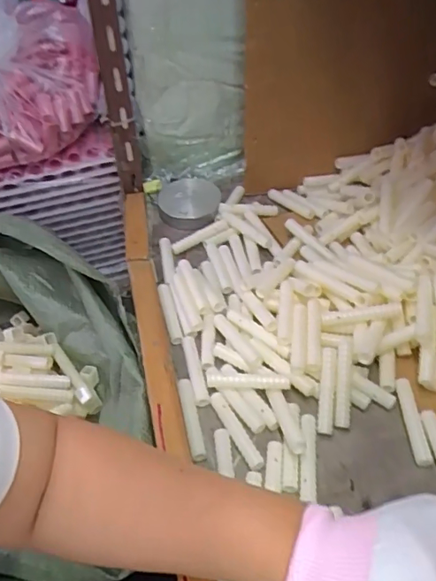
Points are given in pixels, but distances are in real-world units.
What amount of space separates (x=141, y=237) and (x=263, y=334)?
221 mm

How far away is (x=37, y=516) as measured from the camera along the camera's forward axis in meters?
0.326

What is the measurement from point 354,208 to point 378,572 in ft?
1.591

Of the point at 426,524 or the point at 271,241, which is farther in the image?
the point at 271,241

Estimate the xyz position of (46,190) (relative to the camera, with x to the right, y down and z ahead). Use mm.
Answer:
(-254, -148, 732)

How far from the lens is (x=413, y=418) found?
0.481m

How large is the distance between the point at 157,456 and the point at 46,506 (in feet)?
0.250

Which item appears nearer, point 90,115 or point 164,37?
point 164,37

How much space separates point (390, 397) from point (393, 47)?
53.6 centimetres

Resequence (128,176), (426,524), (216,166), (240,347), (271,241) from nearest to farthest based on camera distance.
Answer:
(426,524), (240,347), (271,241), (128,176), (216,166)

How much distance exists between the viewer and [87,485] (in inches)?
12.89

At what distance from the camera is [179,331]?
54.1cm

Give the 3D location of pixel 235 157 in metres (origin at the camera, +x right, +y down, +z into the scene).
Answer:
(0.027, -0.207, 0.777)

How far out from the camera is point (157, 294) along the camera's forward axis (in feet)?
1.849

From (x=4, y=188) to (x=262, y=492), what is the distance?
0.594m

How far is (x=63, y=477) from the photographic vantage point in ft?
1.084

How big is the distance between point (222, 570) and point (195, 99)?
1.977ft

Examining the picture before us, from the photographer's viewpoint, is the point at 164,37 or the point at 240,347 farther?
the point at 164,37

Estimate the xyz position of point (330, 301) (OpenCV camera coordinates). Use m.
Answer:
(0.123, 0.011, 0.558)

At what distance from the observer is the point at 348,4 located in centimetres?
64.9

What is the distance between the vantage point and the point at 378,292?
1.721 ft

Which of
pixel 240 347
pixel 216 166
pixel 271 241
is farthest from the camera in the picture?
pixel 216 166

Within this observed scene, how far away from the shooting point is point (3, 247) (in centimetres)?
65.7
